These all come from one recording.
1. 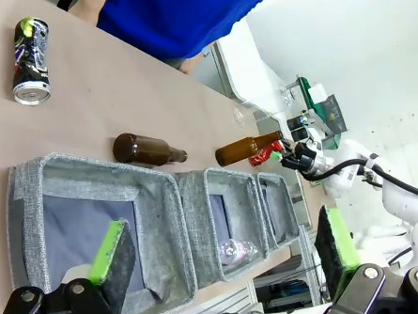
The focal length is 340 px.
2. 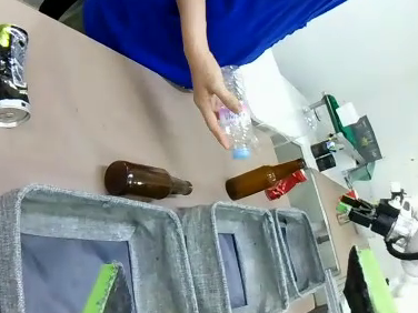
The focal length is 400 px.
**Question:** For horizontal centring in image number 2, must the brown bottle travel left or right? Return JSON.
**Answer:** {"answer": "right"}

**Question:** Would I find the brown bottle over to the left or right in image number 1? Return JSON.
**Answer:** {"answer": "left"}

